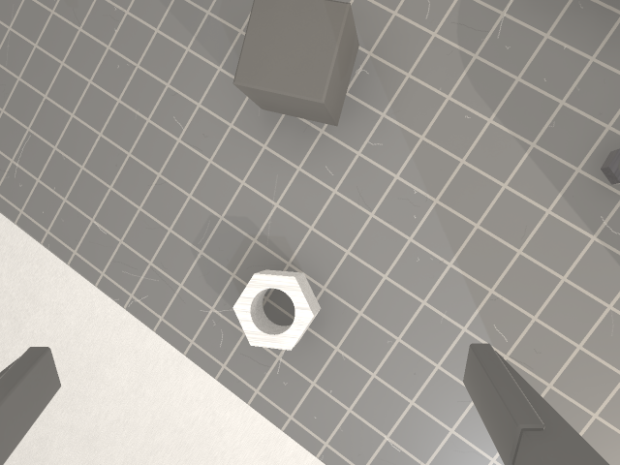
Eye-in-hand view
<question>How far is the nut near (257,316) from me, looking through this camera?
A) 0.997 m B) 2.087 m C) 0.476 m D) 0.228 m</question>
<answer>D</answer>
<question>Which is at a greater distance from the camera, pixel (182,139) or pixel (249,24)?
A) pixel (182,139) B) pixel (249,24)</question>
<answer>A</answer>
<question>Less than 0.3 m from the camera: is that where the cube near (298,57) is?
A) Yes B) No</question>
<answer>A</answer>
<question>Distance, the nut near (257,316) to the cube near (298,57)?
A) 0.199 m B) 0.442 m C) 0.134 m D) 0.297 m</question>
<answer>C</answer>
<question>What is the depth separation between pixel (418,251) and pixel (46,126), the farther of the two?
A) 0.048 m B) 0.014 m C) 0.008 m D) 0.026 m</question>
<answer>A</answer>
